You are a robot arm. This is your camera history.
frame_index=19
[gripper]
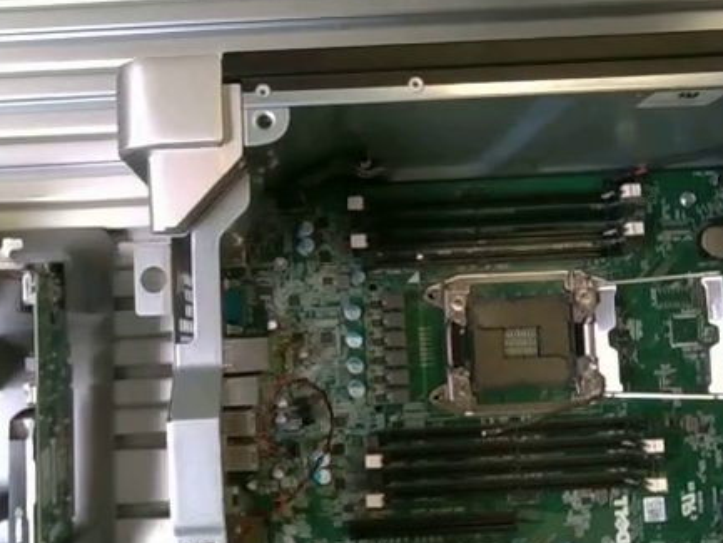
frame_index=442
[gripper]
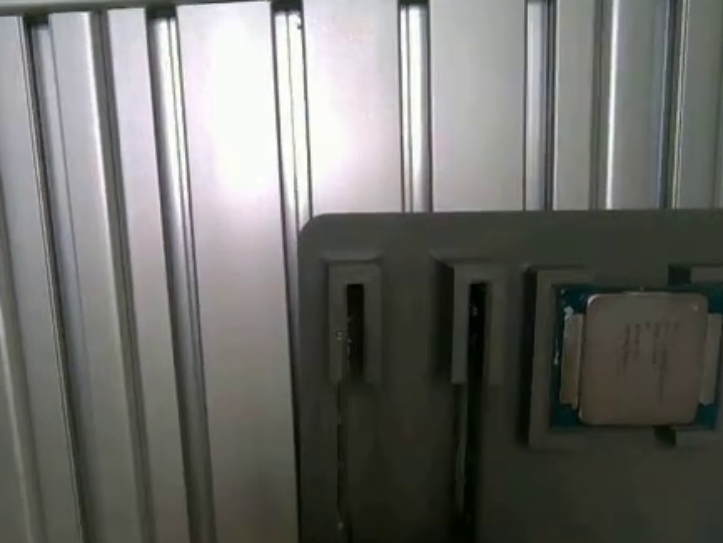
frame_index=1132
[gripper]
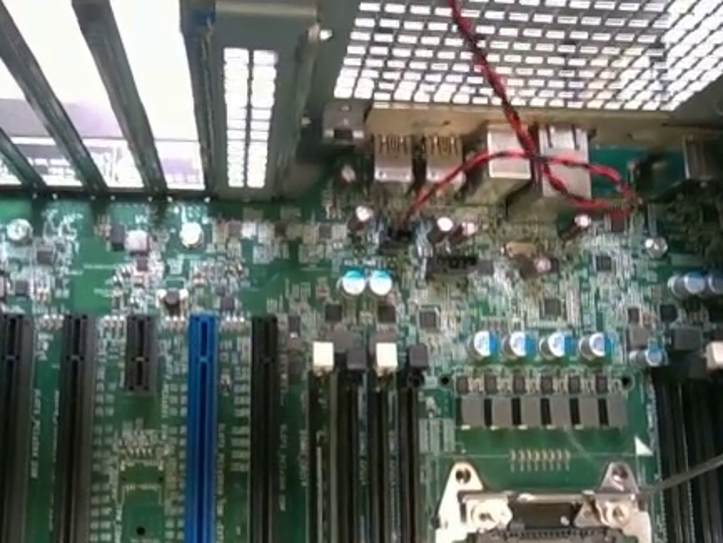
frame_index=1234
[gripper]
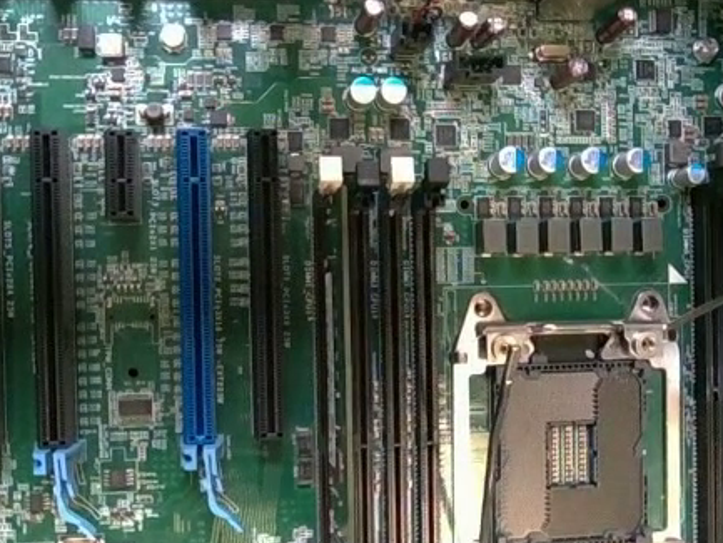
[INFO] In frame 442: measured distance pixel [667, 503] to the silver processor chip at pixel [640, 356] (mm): 61
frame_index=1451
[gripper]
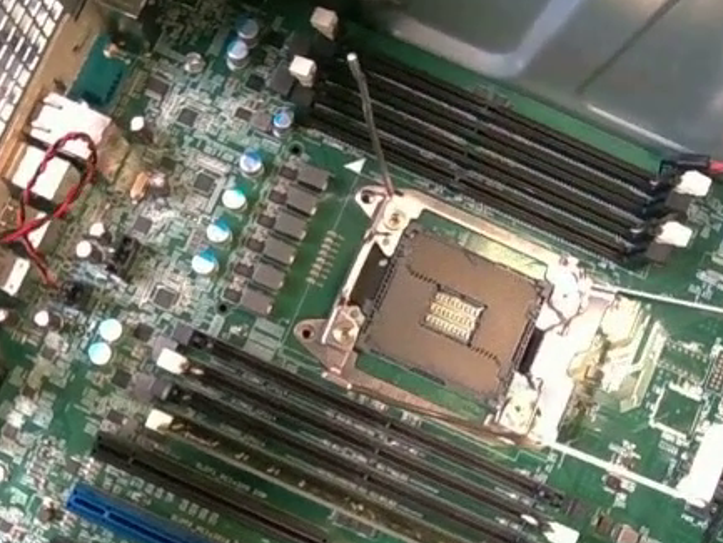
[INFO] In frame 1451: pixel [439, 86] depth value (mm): 260
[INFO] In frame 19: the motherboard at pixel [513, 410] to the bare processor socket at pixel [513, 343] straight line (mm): 36
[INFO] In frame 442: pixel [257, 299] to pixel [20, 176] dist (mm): 88
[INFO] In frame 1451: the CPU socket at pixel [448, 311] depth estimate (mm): 251
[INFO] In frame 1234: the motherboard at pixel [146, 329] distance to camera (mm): 190
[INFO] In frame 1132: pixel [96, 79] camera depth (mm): 152
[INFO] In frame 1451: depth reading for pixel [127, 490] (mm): 227
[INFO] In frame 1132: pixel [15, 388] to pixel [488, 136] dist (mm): 174
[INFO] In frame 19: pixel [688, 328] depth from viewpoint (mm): 381
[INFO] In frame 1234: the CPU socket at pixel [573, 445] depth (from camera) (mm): 214
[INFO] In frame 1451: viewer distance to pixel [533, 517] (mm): 238
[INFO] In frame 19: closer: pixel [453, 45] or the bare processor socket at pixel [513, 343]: pixel [453, 45]
